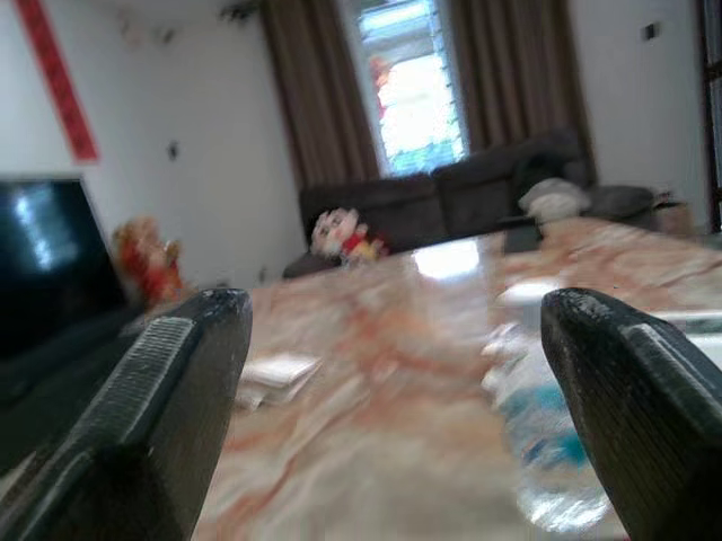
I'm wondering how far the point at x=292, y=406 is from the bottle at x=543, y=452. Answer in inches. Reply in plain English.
Roughly 10.9 inches in a straight line.

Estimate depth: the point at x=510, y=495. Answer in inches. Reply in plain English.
Its depth is about 11.2 inches.

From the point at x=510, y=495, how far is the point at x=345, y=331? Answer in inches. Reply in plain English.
It's about 15.6 inches.

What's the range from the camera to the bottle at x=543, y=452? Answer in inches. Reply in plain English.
Approximately 10.4 inches.

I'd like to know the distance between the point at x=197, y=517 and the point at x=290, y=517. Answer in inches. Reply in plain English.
My estimate is 10.8 inches.

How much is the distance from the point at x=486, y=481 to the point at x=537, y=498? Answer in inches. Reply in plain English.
roughly 1.4 inches

